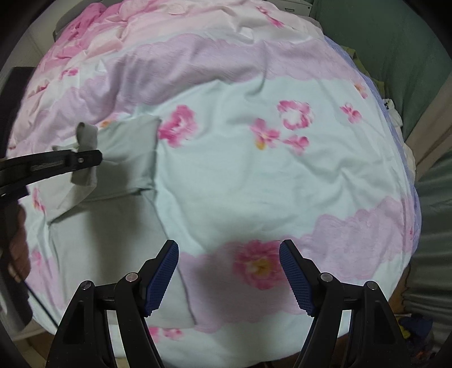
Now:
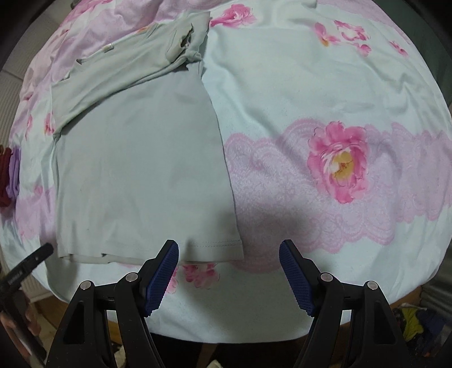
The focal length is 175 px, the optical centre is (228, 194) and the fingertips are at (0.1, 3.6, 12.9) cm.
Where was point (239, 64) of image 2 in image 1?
[182, 190]
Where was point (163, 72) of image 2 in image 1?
[125, 194]
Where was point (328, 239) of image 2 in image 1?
[250, 314]
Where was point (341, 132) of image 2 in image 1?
[258, 247]
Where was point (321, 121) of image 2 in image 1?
[242, 242]
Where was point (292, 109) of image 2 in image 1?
[221, 234]
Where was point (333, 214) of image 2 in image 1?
[254, 299]
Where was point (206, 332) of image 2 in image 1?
[183, 363]
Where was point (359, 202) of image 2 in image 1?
[276, 288]
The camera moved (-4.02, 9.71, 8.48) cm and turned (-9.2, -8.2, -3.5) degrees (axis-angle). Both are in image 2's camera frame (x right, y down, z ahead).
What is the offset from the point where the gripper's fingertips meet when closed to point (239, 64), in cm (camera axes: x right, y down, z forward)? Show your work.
Match in image 1: (182, 190)
Lens distortion: too large to triangulate
Depth ≈ 15.1 cm
Right of the camera ≈ 1.3 cm
Down from the camera ≈ -14.1 cm
From the fingertips = (right, down, depth) - fingertips = (1.3, -14.1, 15.1) - (0.1, 3.6, 12.9) = (1.2, -17.7, 2.2) cm
Is that point where the fingertips would close? no
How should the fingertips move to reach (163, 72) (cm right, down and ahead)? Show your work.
Match in image 1: (125, 194)
Lens distortion: too large to triangulate
Depth ≈ 15.6 cm
Right of the camera ≈ -7.6 cm
Down from the camera ≈ -14.2 cm
From the fingertips = (right, down, depth) - fingertips = (-7.6, -14.2, 15.6) - (0.1, 3.6, 12.9) = (-7.7, -17.8, 2.7) cm
Is that point where the fingertips would close? no
